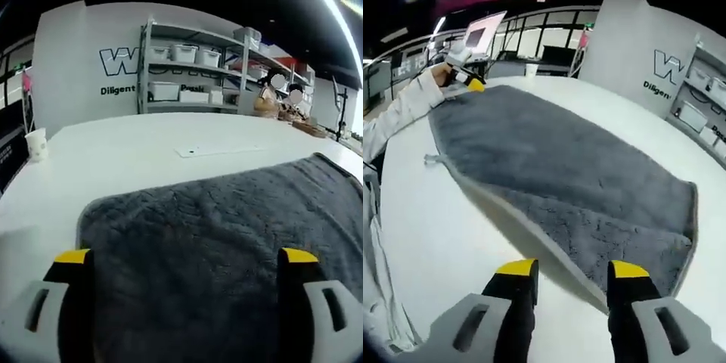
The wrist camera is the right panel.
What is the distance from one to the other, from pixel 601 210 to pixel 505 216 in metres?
0.110

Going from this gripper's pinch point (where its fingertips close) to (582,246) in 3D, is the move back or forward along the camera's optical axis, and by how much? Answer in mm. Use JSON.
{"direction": "forward", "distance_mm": 22}

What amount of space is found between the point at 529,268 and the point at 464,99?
1.659 ft

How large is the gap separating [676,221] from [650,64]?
2.745m

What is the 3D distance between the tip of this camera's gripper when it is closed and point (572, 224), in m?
0.043

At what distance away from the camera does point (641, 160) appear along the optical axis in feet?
0.918

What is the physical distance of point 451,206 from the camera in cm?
16.2

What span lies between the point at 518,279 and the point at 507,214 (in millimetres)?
90

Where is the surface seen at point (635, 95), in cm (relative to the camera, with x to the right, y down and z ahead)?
(142.4, -144.2, 202.8)

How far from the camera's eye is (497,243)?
14.1cm

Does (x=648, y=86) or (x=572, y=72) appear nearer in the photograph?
(x=648, y=86)

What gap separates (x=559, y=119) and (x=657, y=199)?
26.8cm

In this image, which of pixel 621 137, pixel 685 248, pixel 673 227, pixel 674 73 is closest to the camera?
pixel 685 248

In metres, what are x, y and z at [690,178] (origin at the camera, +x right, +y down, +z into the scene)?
(0.367, -0.012, 0.282)

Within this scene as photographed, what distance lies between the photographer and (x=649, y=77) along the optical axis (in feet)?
5.597

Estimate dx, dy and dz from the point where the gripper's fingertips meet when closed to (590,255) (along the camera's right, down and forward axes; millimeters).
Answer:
(13, 11, 16)

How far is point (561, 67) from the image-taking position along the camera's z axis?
7.357 feet

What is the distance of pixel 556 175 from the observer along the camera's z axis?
0.212m

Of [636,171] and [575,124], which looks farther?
[575,124]

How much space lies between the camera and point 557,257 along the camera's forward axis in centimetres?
13.4

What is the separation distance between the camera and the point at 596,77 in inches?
90.82

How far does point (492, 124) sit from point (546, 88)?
42.1cm

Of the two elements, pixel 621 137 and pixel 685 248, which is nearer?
pixel 685 248

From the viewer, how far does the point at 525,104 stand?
400 millimetres

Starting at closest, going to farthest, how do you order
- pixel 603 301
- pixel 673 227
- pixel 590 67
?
pixel 603 301, pixel 673 227, pixel 590 67

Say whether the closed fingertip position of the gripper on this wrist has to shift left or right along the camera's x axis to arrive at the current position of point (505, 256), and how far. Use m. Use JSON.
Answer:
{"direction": "left", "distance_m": 0.067}

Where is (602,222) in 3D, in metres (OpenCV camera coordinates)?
(0.064, 0.046, 0.167)
